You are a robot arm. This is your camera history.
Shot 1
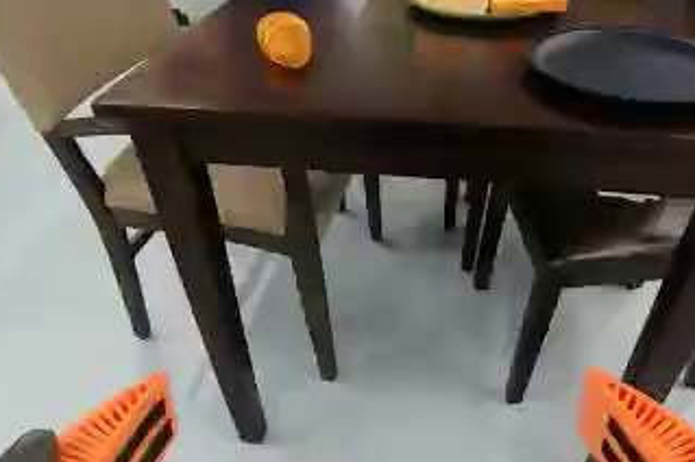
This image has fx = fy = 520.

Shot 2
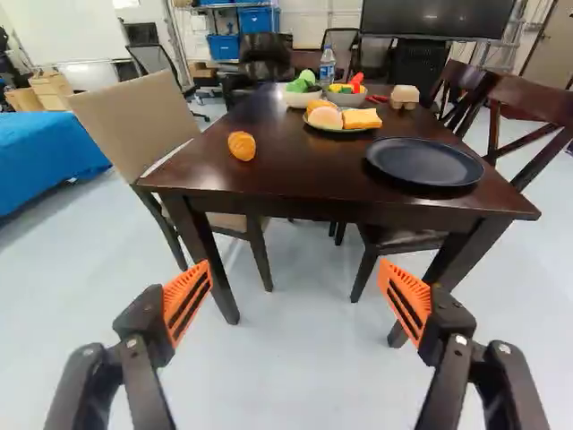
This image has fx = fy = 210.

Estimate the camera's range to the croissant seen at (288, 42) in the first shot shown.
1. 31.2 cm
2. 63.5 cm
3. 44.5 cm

2.

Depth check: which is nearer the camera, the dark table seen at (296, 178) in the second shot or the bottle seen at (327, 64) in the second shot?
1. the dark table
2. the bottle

1.

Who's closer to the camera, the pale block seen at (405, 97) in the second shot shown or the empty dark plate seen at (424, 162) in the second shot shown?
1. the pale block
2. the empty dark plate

2.

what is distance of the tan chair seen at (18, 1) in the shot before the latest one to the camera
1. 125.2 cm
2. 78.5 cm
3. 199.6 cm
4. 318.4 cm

2.

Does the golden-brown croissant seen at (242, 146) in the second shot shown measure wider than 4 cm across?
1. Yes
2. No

1.

